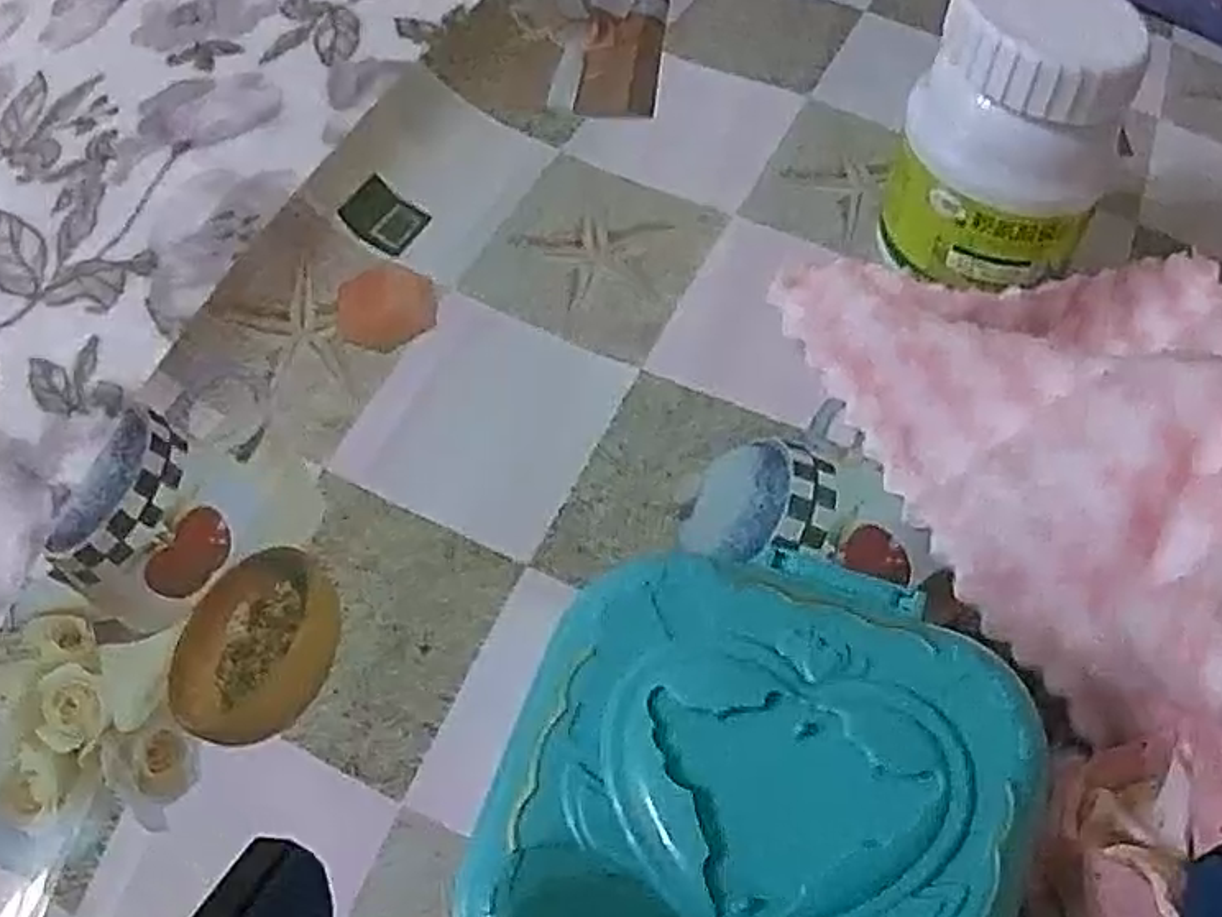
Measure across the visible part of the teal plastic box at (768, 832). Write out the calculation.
Physical span ≈ 8.1 cm
Opposite edges: (507, 747), (1018, 914)
Span in the image = sqrt((1018 - 507)^2 + (914 - 747)^2) = 538 px
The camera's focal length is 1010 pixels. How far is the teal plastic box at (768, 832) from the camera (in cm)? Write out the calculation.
Depth = focal length * physical span / span in the image = 1010 * 8.1 / 538 = 15.2 cm
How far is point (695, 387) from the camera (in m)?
0.276
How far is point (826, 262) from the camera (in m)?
0.300
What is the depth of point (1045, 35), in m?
0.205
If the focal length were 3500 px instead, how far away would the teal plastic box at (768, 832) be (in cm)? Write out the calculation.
Depth = focal length * physical span / span in the image = 3500 * 8.1 / 538 = 52.7 cm
